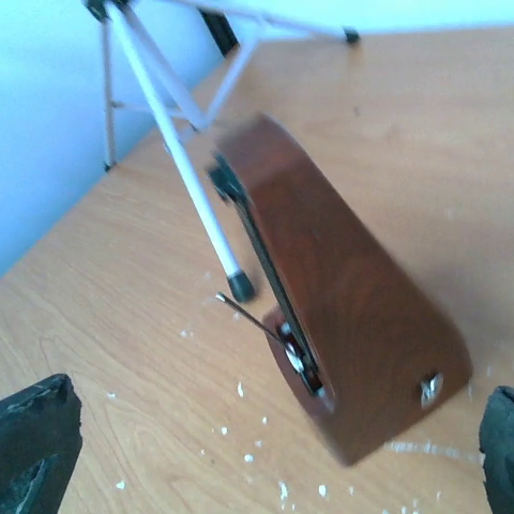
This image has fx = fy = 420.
Would the metronome seen at <350, 321> have to move leftward in the picture to reach its centre?
yes
Supposing the image were spun a quarter turn twice, would the metronome seen at <350, 321> lie to the right or left of the black cap seen at <240, 285>?
left
If the only one of the black cap seen at <240, 285> and the metronome seen at <350, 321> left unmoved is the one nearest the lens, is the metronome seen at <350, 321> left unmoved?
yes
